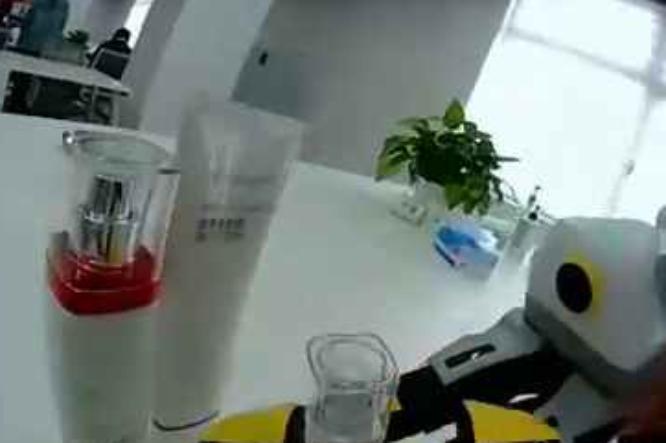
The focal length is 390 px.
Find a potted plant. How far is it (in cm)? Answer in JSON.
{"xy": [449, 159], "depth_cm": 108.5}
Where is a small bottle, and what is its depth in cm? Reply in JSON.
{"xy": [105, 254], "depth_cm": 9.9}
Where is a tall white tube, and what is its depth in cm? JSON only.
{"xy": [236, 149], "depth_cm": 13.7}
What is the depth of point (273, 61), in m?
3.34
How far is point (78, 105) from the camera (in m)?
2.21
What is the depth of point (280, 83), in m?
3.28
